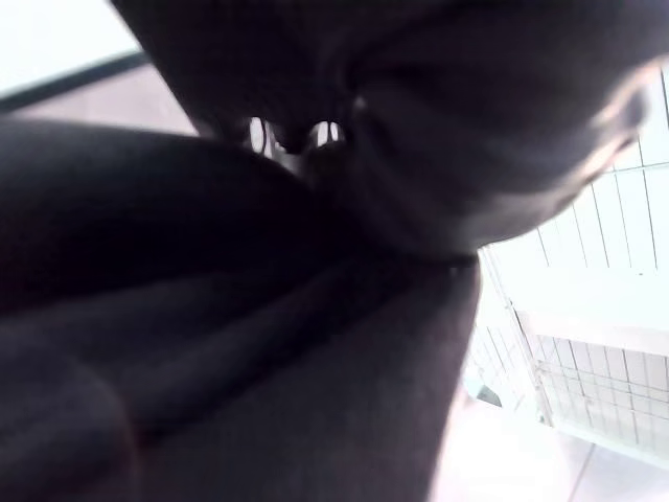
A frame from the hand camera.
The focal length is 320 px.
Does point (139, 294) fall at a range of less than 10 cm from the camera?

Yes

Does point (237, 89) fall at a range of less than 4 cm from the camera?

No

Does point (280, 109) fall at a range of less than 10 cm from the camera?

Yes

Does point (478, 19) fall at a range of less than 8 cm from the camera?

Yes

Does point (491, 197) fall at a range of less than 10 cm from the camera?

Yes

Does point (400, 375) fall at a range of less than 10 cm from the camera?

Yes

